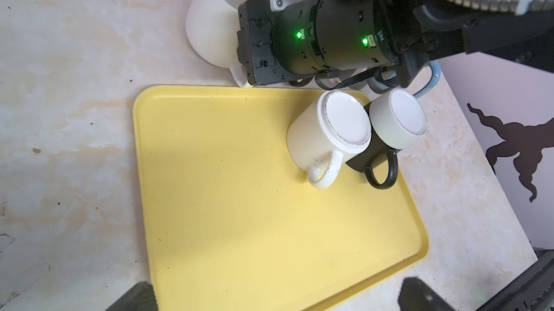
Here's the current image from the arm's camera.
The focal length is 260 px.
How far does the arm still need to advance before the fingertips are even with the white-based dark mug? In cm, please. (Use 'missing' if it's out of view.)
24 cm
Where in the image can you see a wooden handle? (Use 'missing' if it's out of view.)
missing
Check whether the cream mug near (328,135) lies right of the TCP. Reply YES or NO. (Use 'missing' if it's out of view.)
YES
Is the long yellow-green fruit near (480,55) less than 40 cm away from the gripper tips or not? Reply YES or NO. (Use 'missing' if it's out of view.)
missing
